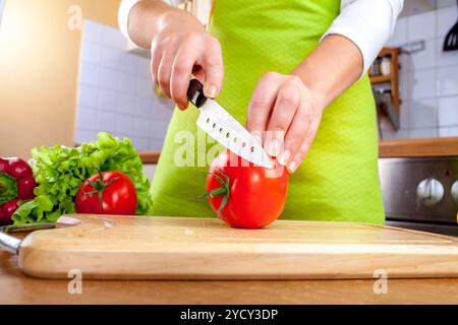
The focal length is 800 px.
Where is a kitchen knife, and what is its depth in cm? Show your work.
Location: (226, 127)
Edge pixels: (187, 90), (271, 168)
Span in the image = √((271 − 187)² + (168 − 90)²) = 115 px
True span ≈ 12.4 cm
Distance from the camera = focal length × true span / span in the image = 800 × 12.4 / 115 = 86.3 cm
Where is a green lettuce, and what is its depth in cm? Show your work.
Location: (74, 172)
Edge pixels: (14, 213), (138, 156)
Span in the image = √((138 − 14)² + (213 − 156)²) = 136 px
True span ≈ 18.2 cm
Distance from the camera = focal length × true span / span in the image = 800 × 18.2 / 136 = 107.1 cm
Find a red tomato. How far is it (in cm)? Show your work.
Location: (246, 191)
Edge pixels: (209, 175), (283, 206)
Span in the image = √((283 − 209)² + (206 − 175)²) = 80 px
True span ≈ 9.0 cm
Distance from the camera = focal length × true span / span in the image = 800 × 9.0 / 80 = 90.0 cm
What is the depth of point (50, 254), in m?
0.69
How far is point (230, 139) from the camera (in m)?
0.87
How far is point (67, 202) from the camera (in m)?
1.05
